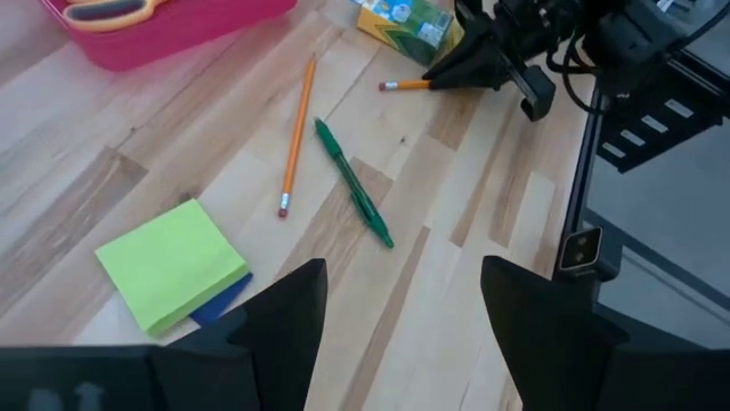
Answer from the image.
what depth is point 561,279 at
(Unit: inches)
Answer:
14 in
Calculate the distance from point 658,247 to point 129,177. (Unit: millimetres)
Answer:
2037 mm
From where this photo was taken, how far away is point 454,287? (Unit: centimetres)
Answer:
34 cm
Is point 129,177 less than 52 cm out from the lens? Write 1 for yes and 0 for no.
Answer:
1
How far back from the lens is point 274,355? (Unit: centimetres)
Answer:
7 cm
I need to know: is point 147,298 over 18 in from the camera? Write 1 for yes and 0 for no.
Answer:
0
